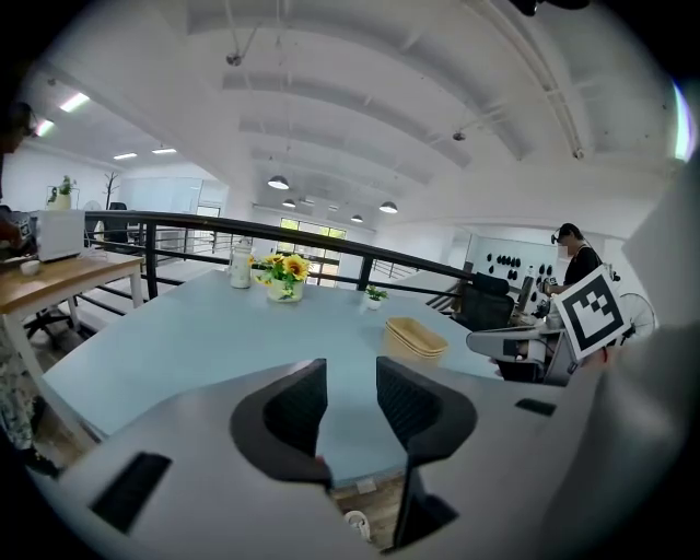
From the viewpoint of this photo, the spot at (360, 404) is 0.23m away.
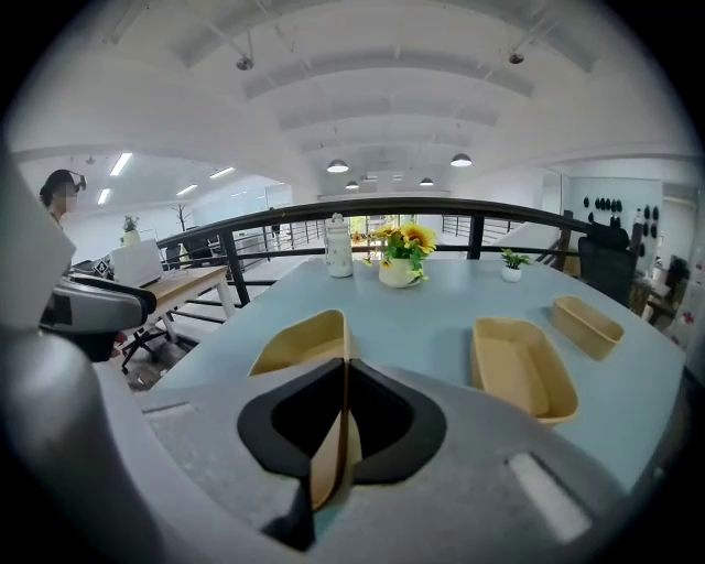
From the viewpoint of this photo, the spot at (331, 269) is 0.53m away.
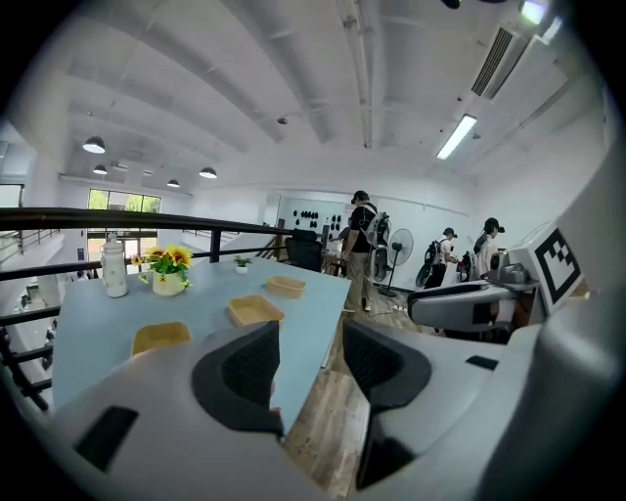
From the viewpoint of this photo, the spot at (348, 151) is 3.37m away.
